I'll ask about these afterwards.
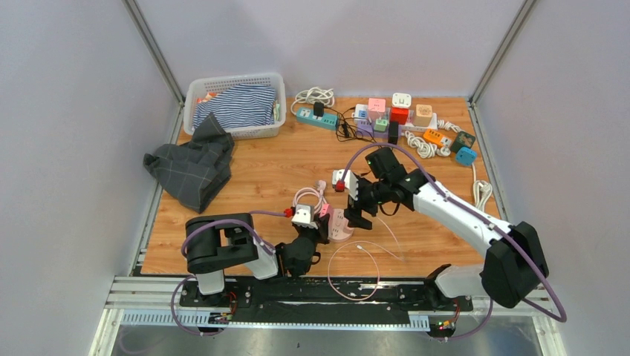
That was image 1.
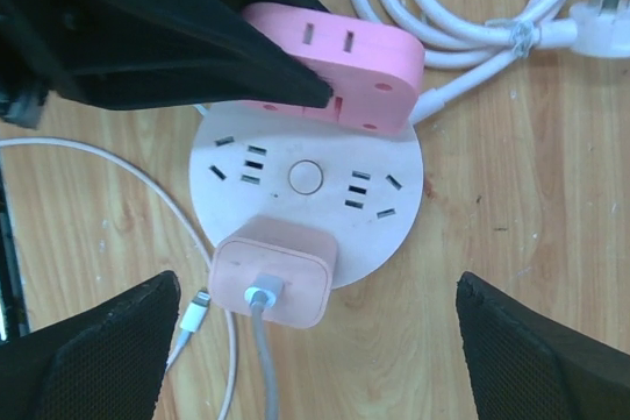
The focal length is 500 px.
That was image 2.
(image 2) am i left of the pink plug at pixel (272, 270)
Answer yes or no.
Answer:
No
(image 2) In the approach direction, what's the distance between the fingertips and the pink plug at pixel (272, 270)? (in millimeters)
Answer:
Approx. 16 millimeters
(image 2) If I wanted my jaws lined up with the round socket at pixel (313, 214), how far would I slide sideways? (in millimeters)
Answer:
Left: 4 millimeters
